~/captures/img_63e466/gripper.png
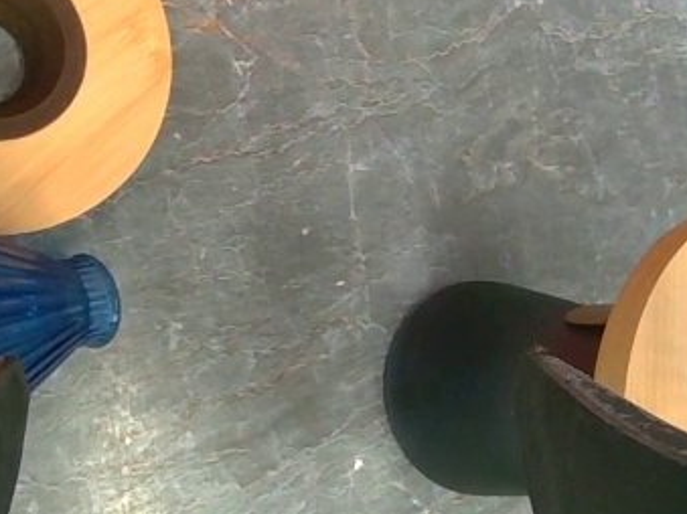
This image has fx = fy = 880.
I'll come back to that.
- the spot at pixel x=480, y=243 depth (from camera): 0.39 m
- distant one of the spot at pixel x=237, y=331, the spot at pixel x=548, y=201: the spot at pixel x=548, y=201
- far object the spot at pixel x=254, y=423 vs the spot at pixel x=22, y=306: the spot at pixel x=254, y=423
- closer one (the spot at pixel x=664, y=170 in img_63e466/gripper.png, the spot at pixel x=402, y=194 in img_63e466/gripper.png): the spot at pixel x=402, y=194 in img_63e466/gripper.png
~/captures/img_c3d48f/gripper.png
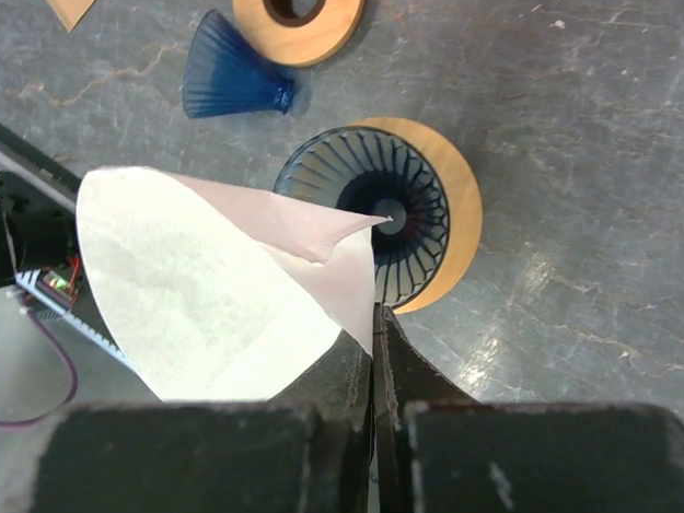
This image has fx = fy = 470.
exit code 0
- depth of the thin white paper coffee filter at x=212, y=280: 0.15 m
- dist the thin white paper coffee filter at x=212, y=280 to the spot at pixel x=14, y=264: 0.42 m
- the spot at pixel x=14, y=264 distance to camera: 0.48 m
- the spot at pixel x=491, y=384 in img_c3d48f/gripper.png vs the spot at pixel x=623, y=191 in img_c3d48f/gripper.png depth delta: 0.06 m
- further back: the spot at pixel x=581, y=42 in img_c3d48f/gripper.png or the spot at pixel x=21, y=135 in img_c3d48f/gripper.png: the spot at pixel x=21, y=135 in img_c3d48f/gripper.png
